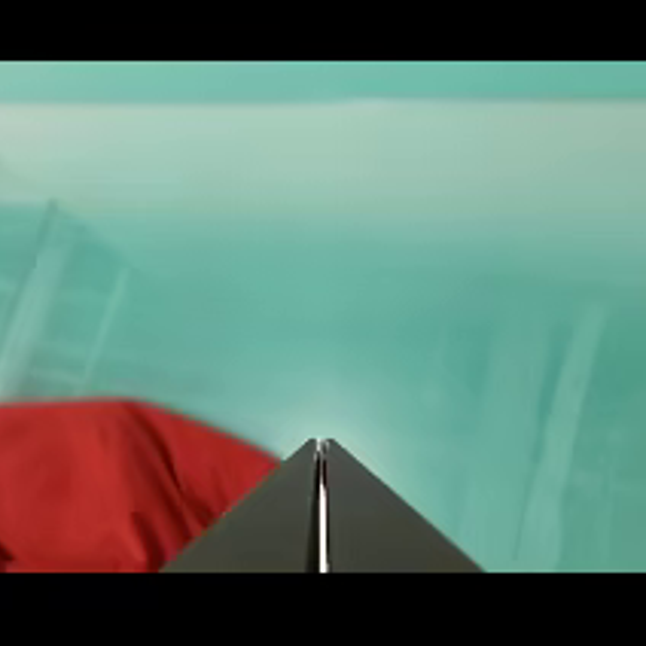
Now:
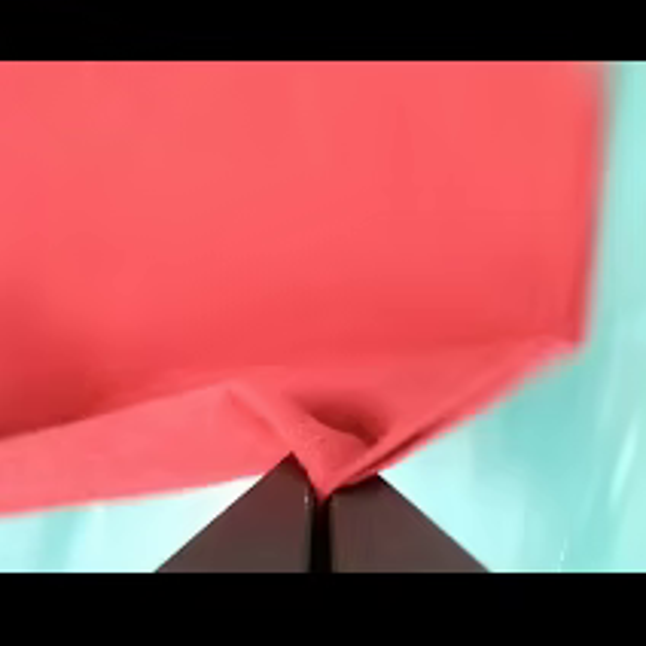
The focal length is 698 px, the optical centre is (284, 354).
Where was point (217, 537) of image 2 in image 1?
on the gripper
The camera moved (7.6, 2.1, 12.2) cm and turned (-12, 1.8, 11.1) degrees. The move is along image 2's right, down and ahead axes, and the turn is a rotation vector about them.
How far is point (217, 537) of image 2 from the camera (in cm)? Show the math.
Same point in image 1: it moves with the camera, so can't triangulate
Depth by eye ≈ 11.4 cm
